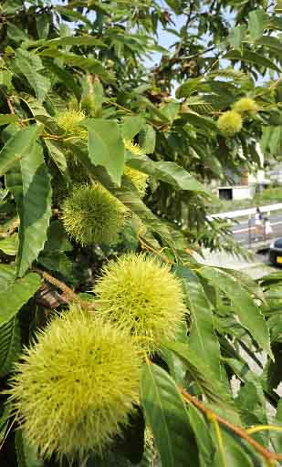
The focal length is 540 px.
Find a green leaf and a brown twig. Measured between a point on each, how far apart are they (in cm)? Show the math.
Green leaf: at (33, 208), depth ≈ 36.6 cm
Brown twig: at (66, 290), depth ≈ 36.7 cm
Difference across the image ≈ 6.0 cm
Depth difference = 36.7 − 36.6 = 0.1 cm
Total distance = √(difference across the image² + depth difference²) = √(6.0² + 0.1²) = 6.0 cm
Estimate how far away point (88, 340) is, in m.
0.330
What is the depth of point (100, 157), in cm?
34.0
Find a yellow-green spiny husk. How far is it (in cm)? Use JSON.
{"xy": [77, 386], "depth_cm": 31.0}
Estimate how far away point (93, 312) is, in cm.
36.6
